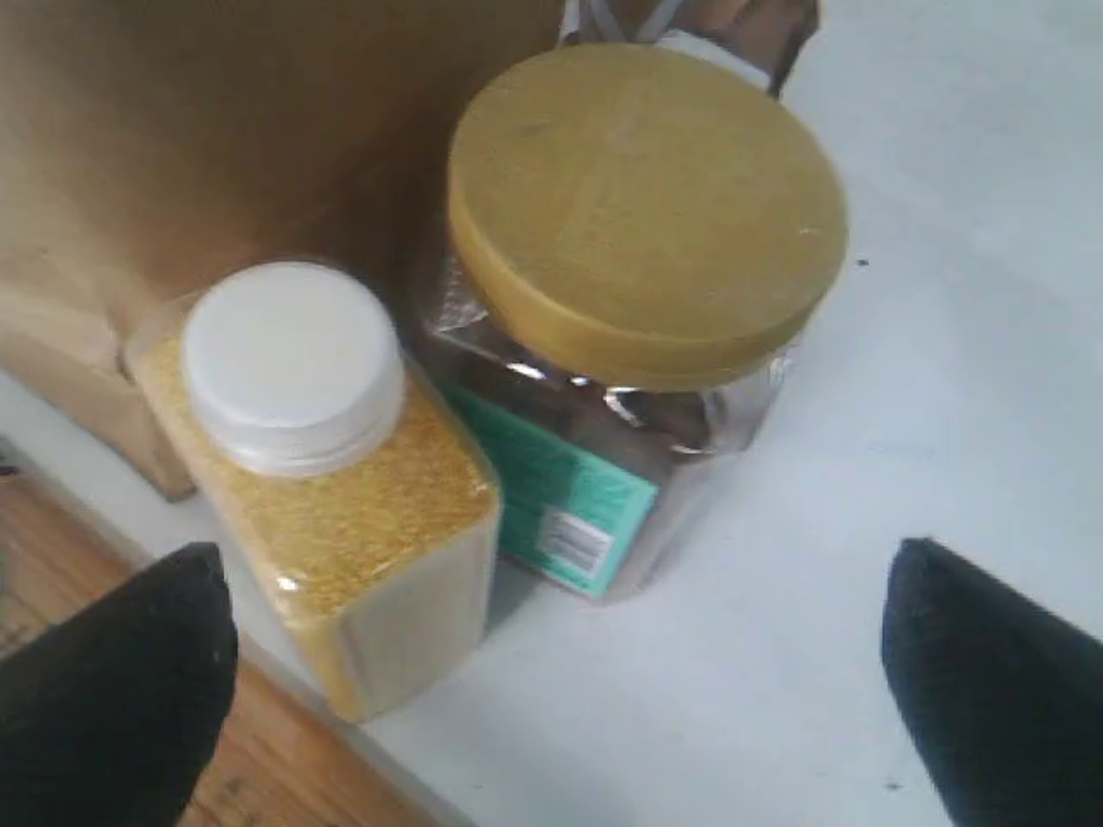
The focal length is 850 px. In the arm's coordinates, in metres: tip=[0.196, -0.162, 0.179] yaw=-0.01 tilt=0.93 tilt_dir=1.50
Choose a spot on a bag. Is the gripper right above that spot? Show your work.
Bag: pixel (328, 162)
Where the gripper would land: (505, 780)
Error right in the picture ~ -0.055 m
Error up in the picture ~ 0.125 m
Picture right, in the arm's axes = (cos(yaw), sin(yaw)) = (cos(-0.01), sin(-0.01)) = (1.000, -0.010)
Picture up, in the arm's axes = (-sin(yaw), cos(yaw)) = (0.010, 1.000)
Move = error right * picture right + error up * picture up = -0.055 * (1.000, -0.010) + 0.125 * (0.010, 1.000) = (-0.054, 0.126) m
Goal = tip + move = (0.196, -0.162) + (-0.054, 0.126) = (0.142, -0.036) m
Length of the move = sqrt((-0.054)**2 + 0.126**2) = 0.137 m
Lined up (within 0.02 m)? 0.137 >= 0.02, so no
